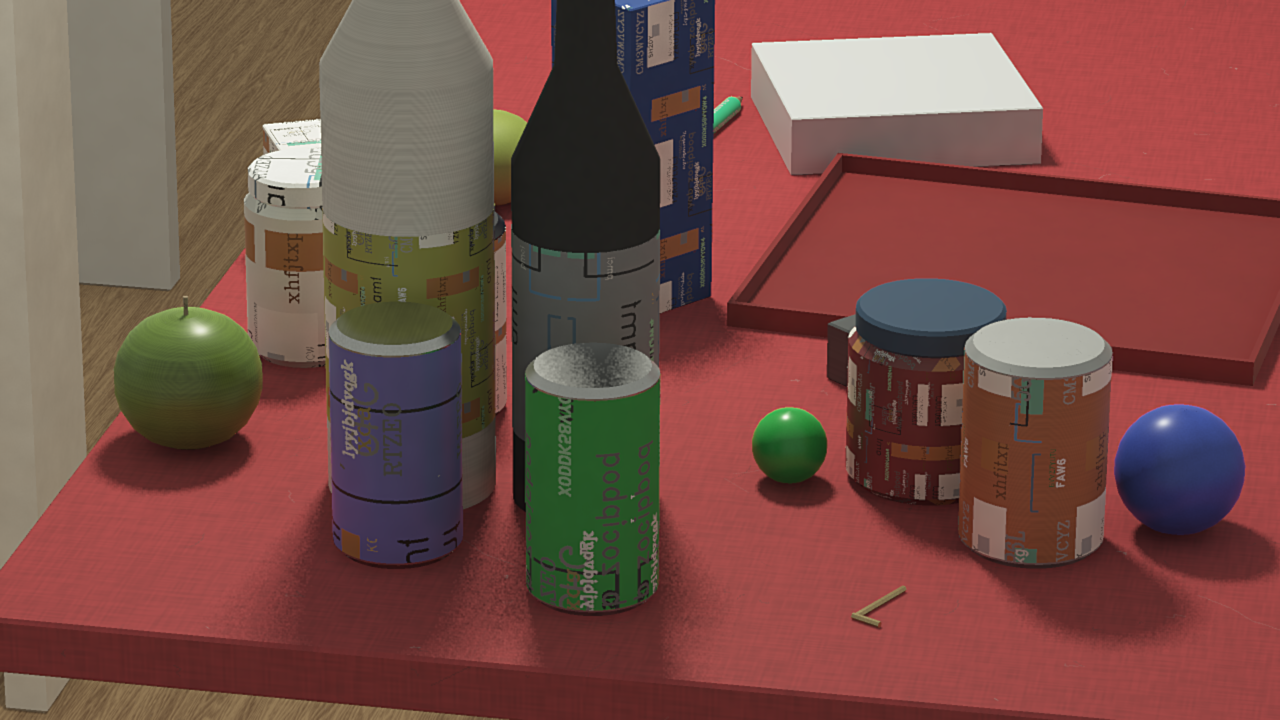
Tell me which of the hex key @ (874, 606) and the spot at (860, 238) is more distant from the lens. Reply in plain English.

The farther one is the spot at (860, 238).

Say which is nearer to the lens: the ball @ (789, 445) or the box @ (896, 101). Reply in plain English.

The closer one is the ball.

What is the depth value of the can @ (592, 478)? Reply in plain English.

Somewhere near 2.24 metres.

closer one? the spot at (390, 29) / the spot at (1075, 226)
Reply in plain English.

The spot at (390, 29) is the nearer one.

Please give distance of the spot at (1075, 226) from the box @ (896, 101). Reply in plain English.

My estimate is 0.17 metres.

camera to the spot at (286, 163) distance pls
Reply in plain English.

That's 2.55 metres.

